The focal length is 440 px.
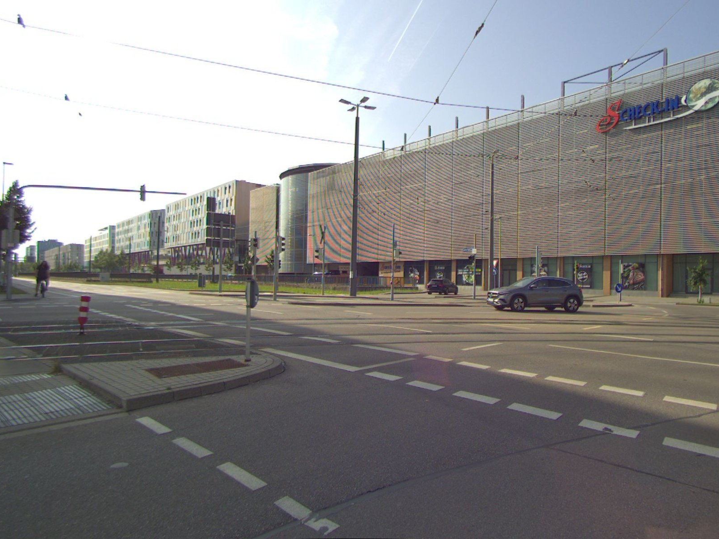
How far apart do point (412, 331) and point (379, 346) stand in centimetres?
277

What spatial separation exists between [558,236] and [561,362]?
52.5 metres

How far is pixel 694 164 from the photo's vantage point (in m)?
44.7

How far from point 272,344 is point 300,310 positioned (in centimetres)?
746

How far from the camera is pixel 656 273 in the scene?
47.2 meters

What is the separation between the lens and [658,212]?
153 ft

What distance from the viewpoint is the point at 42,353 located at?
712cm

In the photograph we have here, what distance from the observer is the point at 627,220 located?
161ft

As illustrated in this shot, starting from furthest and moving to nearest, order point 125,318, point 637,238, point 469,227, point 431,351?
point 469,227 > point 637,238 > point 125,318 > point 431,351

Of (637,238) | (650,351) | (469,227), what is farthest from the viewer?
(469,227)

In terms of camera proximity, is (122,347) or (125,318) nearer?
(122,347)

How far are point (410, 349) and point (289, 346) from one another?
220cm

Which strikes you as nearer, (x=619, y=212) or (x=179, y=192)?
(x=179, y=192)

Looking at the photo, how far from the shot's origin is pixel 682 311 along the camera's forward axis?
19911 mm

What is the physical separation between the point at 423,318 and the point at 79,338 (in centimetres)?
940

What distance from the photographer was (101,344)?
310 inches

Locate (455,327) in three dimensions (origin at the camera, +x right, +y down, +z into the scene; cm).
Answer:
(255, 148, 1177)

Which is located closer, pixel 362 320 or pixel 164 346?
pixel 164 346

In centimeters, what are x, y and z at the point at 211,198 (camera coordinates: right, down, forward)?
(-958, -440, 2848)

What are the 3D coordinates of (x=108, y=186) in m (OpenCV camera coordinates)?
(-12.95, -4.12, 22.71)

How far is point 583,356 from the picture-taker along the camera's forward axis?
7701 mm

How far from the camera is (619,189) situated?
49.6 meters

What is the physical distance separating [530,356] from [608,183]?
5108cm
